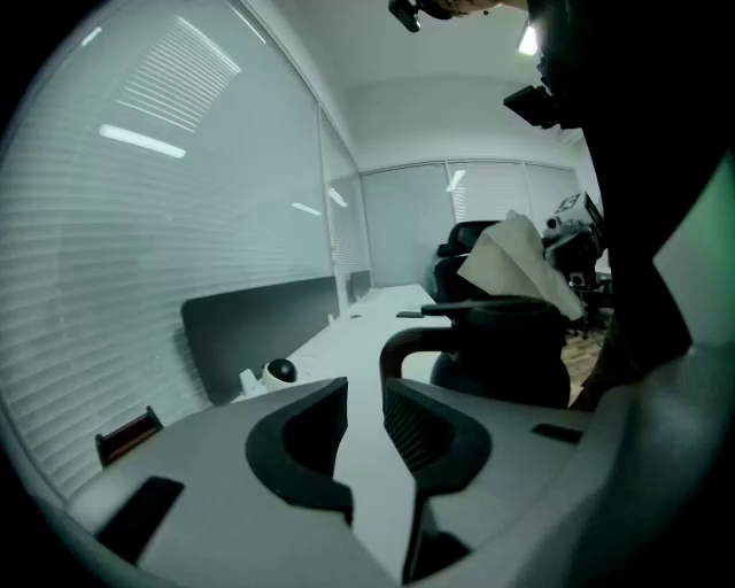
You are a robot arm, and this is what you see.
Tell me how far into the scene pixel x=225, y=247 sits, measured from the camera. around 371 millimetres
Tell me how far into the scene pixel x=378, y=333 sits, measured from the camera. around 692 millimetres
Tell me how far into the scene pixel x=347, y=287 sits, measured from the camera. around 1213 millimetres
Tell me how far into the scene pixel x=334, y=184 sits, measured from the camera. around 1101 millimetres
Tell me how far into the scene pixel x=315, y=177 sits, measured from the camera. around 841 millimetres
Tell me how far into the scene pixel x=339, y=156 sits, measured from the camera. around 1218 millimetres
